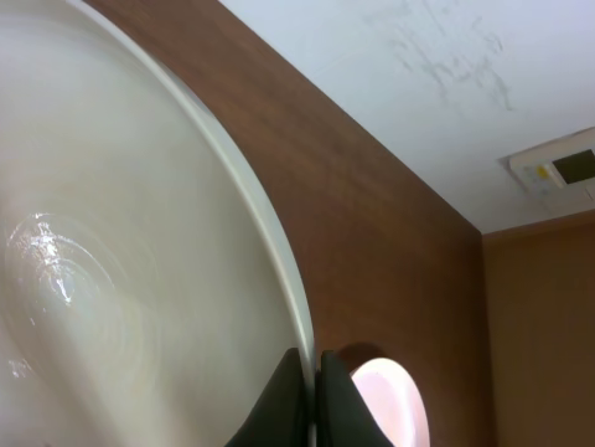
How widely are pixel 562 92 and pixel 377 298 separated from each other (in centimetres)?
36.4

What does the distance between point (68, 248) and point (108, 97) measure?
0.048 m

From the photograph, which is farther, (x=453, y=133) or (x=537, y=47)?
(x=453, y=133)

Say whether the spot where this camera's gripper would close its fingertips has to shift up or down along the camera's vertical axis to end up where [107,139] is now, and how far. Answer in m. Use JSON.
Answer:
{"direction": "up", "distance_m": 0.057}

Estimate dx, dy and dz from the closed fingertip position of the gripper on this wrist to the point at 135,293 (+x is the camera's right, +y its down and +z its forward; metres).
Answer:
(-0.052, -0.013, 0.029)

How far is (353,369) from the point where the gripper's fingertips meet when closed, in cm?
40.0

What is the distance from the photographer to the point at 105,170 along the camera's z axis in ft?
0.374

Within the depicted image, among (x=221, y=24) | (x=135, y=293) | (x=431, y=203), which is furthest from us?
(x=431, y=203)

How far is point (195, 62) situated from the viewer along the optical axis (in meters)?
0.415

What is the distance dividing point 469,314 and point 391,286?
0.821ft

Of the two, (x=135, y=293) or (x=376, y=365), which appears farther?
(x=376, y=365)

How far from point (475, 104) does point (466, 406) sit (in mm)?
467

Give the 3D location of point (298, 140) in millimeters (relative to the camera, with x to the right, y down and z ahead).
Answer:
(1, -103, 502)

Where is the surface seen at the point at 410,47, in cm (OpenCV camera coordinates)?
(13.9, -21.4, 48.4)

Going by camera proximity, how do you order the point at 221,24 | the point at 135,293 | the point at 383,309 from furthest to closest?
the point at 383,309 → the point at 221,24 → the point at 135,293

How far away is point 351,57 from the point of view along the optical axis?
1.666 ft

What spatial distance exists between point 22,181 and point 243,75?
0.379m

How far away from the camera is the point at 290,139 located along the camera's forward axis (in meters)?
0.493

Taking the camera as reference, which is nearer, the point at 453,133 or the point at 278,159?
the point at 278,159

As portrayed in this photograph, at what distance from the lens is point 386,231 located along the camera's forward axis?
59.3cm

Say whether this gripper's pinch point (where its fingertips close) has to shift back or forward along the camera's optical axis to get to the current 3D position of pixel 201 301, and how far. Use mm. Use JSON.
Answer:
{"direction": "forward", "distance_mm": 23}

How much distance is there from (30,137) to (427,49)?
476 mm

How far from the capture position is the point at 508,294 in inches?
30.20

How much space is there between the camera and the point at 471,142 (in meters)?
0.616

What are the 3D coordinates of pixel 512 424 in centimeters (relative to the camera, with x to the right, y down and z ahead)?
(37.0, 34.4, 67.5)

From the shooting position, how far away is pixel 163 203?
112mm

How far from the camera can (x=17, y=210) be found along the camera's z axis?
12.1 cm
